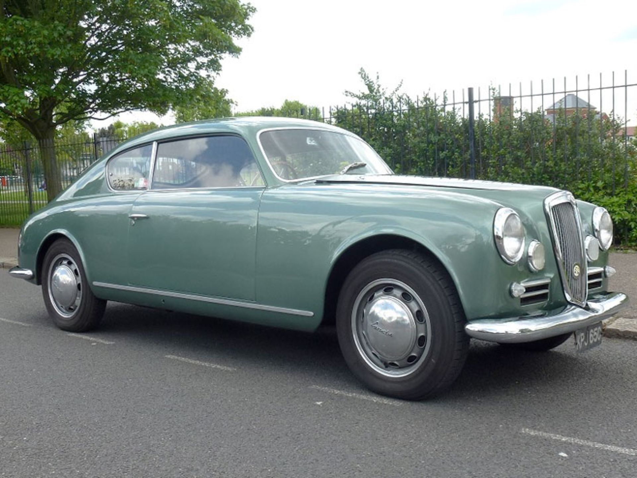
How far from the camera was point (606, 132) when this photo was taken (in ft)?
32.8

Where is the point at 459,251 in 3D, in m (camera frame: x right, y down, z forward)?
(0.72, 0.06, 3.61)

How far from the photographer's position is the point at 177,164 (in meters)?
5.26

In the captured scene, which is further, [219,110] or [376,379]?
[219,110]

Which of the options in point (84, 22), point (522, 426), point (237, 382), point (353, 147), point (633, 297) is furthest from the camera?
point (84, 22)

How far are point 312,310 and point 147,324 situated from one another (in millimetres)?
2532

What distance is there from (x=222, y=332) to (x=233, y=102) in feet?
59.2

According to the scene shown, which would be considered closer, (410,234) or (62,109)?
(410,234)

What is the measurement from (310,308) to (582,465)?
178 centimetres

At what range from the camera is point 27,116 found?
18312 millimetres

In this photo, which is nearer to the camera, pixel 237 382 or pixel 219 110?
pixel 237 382

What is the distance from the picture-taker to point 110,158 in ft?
19.4

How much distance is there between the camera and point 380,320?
3.86m

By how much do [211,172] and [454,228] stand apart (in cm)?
205

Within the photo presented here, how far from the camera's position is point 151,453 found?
3207mm

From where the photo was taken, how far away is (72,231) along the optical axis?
576cm

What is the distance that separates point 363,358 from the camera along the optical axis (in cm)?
397

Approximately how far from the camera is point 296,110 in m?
18.0

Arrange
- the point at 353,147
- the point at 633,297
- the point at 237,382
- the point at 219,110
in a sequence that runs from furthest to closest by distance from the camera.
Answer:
1. the point at 219,110
2. the point at 633,297
3. the point at 353,147
4. the point at 237,382

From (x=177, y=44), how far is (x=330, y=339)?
14.7m

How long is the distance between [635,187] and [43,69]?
1312 centimetres

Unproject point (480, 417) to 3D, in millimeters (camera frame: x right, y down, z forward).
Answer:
(832, 912, 3594)

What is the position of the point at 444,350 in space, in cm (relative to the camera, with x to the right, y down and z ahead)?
(65, 57, 361)
